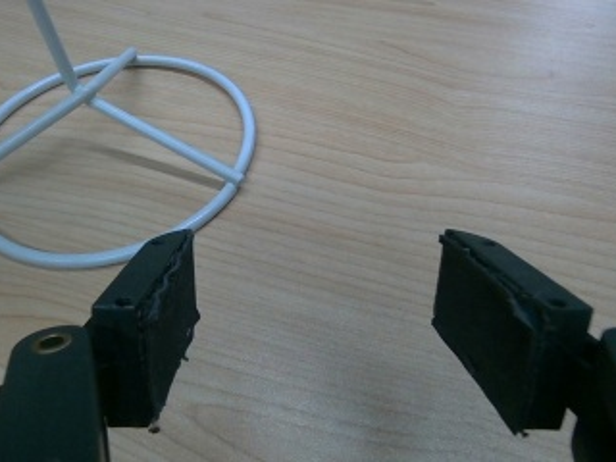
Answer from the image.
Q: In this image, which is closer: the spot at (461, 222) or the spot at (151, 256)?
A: The spot at (151, 256).
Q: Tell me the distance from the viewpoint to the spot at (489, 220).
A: 17.5 centimeters.
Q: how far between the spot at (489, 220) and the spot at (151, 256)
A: 14.1 centimeters.
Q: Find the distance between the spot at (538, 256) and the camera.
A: 16.6 centimeters.
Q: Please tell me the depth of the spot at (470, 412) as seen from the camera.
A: 13.1 centimeters.
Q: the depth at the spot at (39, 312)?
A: 14.2 centimeters.
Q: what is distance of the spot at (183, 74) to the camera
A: 22.6 centimeters.
